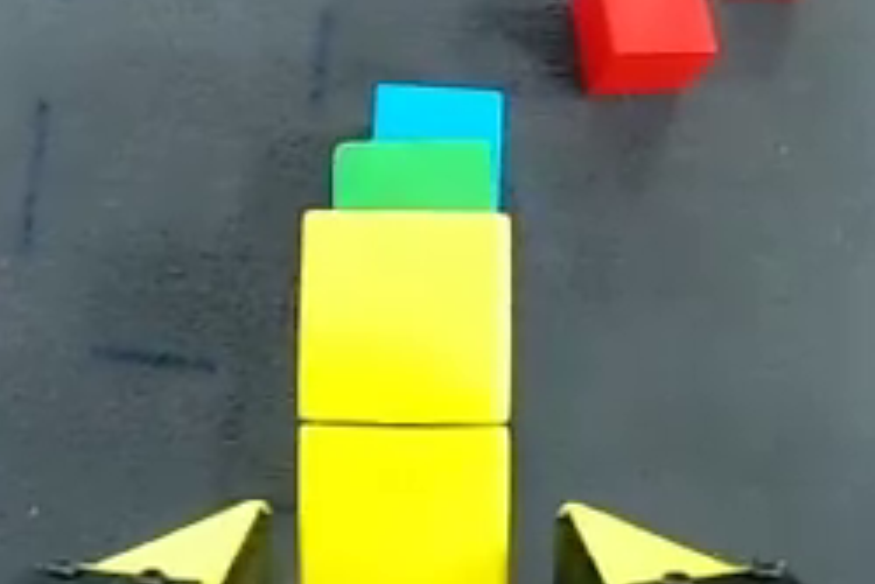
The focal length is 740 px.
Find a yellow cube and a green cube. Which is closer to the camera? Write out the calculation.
Yellow cube: at (404, 508), depth ≈ 10.5 cm
Green cube: at (372, 169), depth ≈ 14.0 cm
Comparison: 10.5 < 14.0
Closer to the camera: yellow cube
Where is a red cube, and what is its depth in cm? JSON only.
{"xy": [645, 36], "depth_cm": 17.8}
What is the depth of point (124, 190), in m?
0.20
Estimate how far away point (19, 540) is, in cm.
18.2
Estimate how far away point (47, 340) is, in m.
0.19
